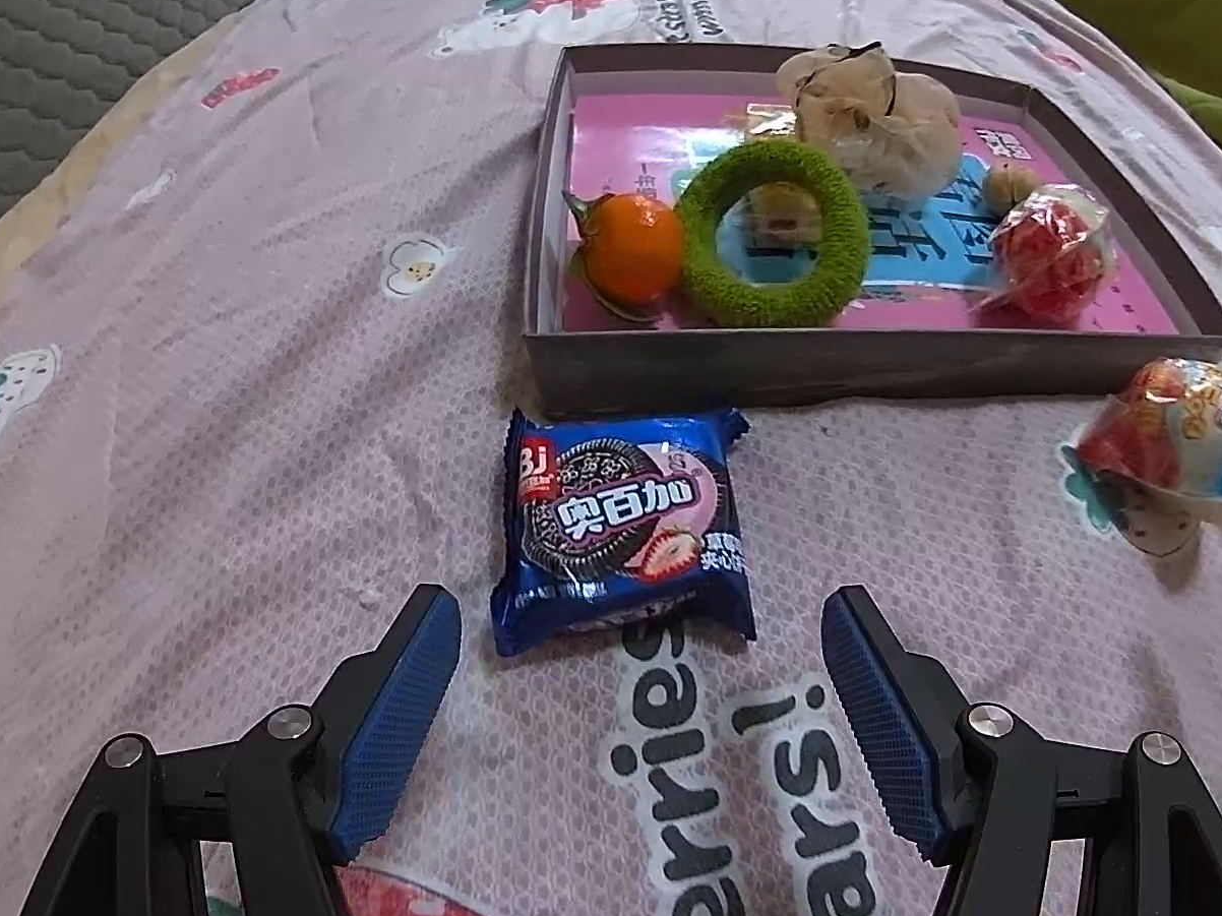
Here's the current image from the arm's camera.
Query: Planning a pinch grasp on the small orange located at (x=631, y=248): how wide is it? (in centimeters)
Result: 3.4cm.
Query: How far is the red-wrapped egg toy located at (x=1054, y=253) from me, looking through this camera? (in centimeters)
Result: 18.6cm.
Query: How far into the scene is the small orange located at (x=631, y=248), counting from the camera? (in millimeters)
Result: 196mm.
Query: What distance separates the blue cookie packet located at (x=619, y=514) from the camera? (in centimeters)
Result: 15.3cm.
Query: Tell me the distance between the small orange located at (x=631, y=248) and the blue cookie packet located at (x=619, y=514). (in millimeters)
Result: 90mm.
